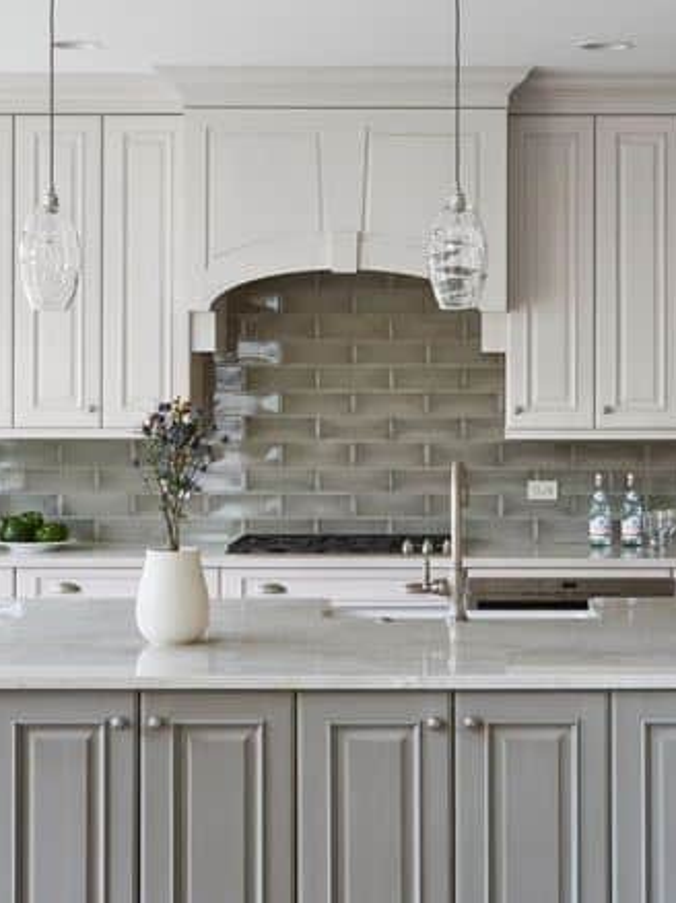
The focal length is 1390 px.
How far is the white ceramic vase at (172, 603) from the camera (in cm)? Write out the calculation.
Edges: (170, 549), (170, 646)
Actual span ≈ 20.5 cm
Span in pixels = 646 - 549 = 97 px
Distance from the camera = focal length · actual span / span in pixels = 1390 · 20.5 / 97 = 293.8 cm
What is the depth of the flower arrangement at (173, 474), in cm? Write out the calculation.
Edges: (215, 426), (165, 543)
Actual span ≈ 26.7 cm
Span in pixels = √((215 - 165)² + (543 - 426)²) = 127 px
Distance from the camera = focal length · actual span / span in pixels = 1390 · 26.7 / 127 = 292.2 cm
